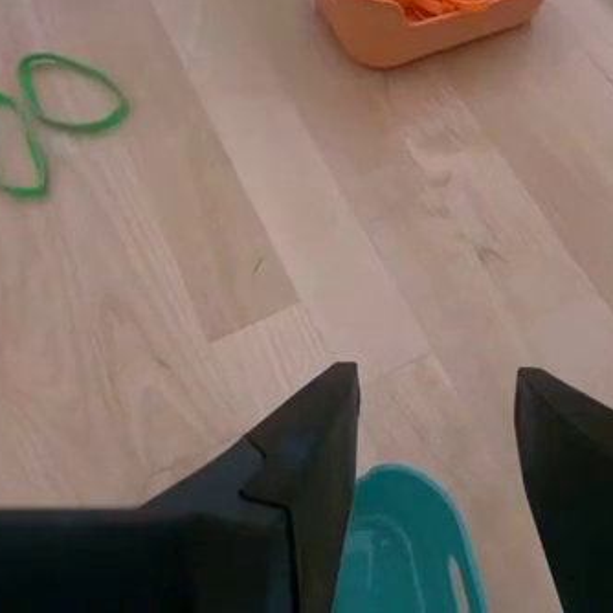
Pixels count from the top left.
Mirror this picture across its vertical midline: is the teal basket at (x=406, y=547) now left or right of centre?
[A] right [B] left
[B] left
Should someone behind the camera, looking the same way, grab the teal basket at (x=406, y=547) with their left or right hand if they want to reach across their body?
[A] right [B] left
[B] left
